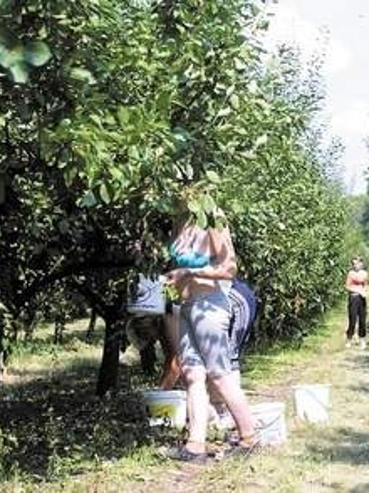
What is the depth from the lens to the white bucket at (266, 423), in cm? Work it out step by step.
Edge pixels: (268, 401), (268, 445)
Real size parallel to the image plane: about 30.9 cm
Size in pixels = 445 - 401 = 44 px
Focal length: about 930 px
Distance from the camera = focal length * real size / size in pixels = 930 * 30.9 / 44 = 653.1 cm
